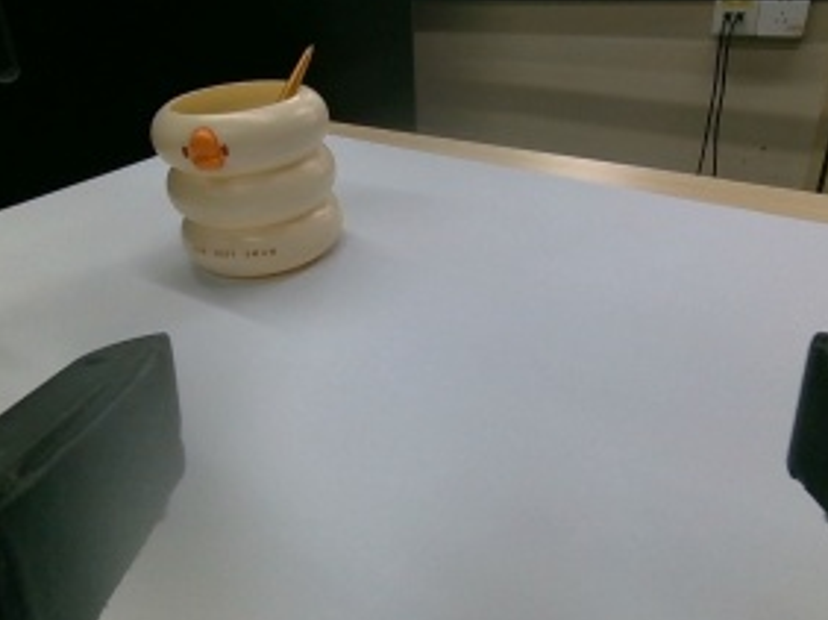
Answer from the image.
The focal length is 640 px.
[request] Would a ruler show the cup at x=248, y=183 as wider than 20cm? Reply YES or NO.
[reply] NO
